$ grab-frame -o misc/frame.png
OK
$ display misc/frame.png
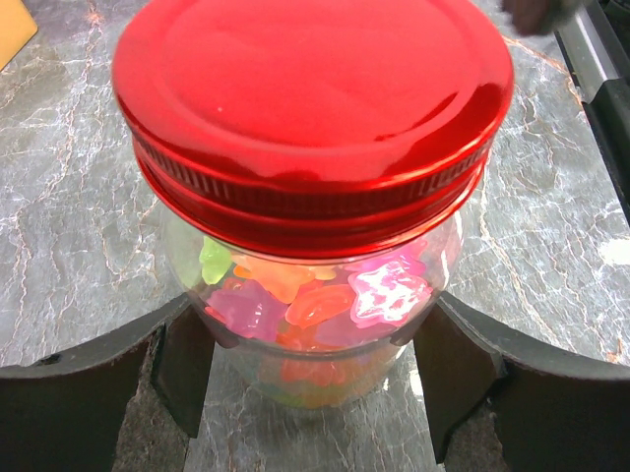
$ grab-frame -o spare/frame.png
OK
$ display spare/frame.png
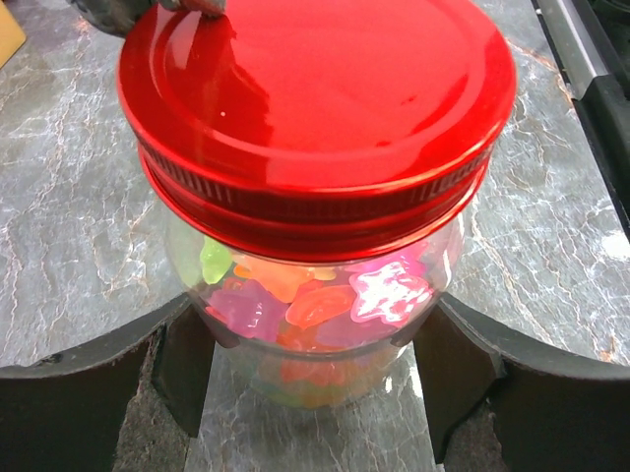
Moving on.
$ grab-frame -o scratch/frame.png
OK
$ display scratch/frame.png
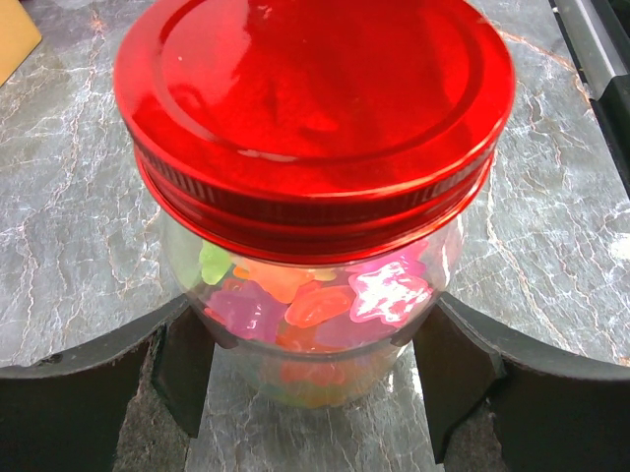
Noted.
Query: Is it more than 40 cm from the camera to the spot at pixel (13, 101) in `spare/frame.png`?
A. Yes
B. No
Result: B.
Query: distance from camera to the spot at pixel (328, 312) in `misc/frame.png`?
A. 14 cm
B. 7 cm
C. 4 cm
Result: B.
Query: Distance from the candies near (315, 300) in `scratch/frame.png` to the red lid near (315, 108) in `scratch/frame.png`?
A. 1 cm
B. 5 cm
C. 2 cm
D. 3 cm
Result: D.
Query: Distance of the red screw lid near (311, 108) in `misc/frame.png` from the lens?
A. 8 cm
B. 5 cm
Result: B.
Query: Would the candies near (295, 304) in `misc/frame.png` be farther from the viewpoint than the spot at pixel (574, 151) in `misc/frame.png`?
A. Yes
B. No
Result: B.
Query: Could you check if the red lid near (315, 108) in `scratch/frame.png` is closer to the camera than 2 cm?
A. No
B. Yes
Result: A.
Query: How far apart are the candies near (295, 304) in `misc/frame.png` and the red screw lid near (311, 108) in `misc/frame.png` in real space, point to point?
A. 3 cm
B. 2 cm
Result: A.
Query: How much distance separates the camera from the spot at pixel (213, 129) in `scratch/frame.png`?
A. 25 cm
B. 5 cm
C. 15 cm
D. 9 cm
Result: B.
